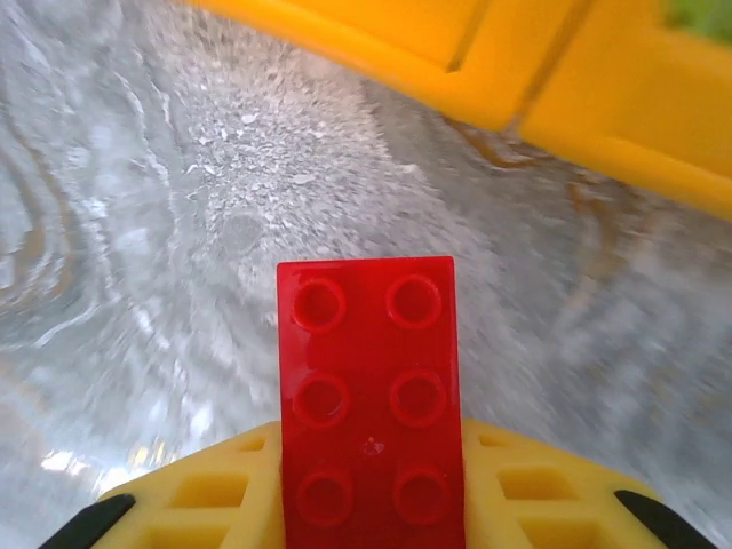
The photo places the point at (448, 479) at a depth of 6.6 centimetres.
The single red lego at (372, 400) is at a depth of 7.5 centimetres.
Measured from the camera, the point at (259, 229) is 12.3 centimetres away.
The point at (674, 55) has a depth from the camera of 7.6 centimetres.
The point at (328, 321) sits 7.6 centimetres from the camera.
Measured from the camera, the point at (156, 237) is 12.3 centimetres away.
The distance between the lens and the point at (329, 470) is 7.3 centimetres.
